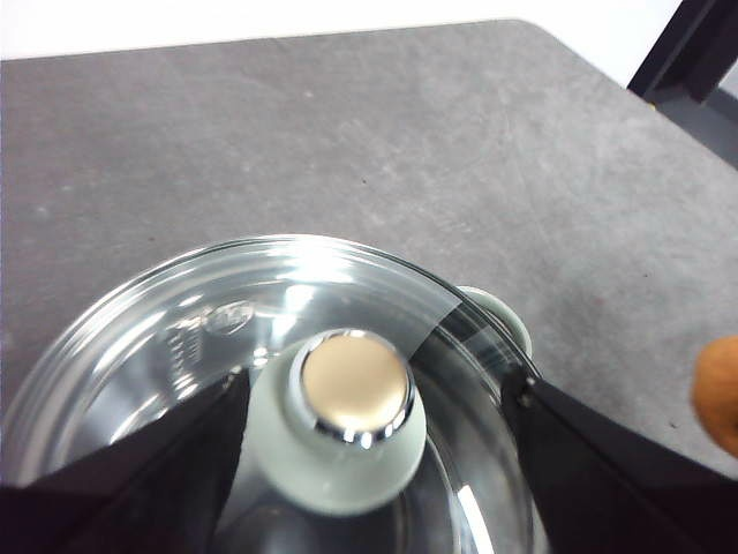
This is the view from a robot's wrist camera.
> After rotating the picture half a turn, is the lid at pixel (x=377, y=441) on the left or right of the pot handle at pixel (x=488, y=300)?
right
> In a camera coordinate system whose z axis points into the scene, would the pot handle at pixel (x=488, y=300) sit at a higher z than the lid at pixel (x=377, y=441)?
yes
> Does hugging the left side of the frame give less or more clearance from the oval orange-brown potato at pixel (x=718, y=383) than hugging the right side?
more
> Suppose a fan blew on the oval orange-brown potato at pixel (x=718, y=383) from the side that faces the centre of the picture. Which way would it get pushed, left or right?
right
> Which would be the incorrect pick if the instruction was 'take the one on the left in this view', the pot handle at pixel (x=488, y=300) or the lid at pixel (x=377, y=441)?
the pot handle
